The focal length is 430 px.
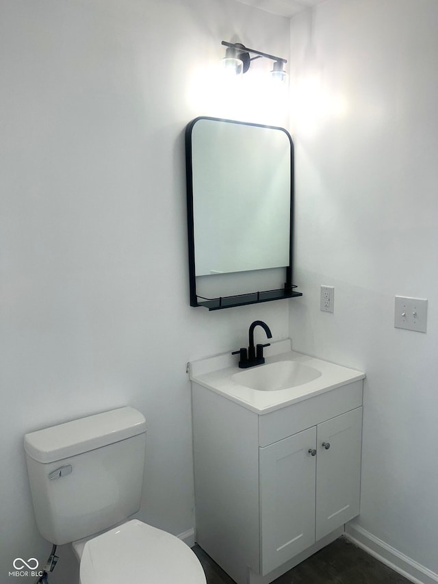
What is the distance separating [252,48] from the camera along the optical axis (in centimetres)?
203

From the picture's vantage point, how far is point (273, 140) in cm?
212

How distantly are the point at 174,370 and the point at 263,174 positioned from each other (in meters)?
1.02

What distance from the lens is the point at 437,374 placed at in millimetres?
1684

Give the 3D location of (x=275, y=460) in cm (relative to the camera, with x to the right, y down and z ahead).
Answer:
(22, 65, 169)

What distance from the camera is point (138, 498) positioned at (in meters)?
1.70

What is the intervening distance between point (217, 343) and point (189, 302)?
26 centimetres

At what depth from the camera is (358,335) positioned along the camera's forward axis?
198 centimetres

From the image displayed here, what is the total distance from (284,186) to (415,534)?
1664 mm

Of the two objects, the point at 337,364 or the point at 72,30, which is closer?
the point at 72,30

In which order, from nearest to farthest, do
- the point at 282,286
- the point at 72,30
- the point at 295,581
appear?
the point at 72,30, the point at 295,581, the point at 282,286

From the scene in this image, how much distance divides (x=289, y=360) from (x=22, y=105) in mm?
1576

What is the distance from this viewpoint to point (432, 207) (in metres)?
1.63

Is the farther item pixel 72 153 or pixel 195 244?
pixel 195 244

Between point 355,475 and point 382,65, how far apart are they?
1.77 meters

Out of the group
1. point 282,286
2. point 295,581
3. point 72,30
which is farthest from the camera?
point 282,286

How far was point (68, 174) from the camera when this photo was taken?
159 cm

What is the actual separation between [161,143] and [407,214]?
104cm

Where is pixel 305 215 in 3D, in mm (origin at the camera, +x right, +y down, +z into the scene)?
(434, -385, 2178)

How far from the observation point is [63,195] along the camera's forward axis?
1.58 m

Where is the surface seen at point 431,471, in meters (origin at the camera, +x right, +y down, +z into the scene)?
(0.85, 0.72, 1.74)

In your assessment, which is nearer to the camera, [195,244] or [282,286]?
[195,244]

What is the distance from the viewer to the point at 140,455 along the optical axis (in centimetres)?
167
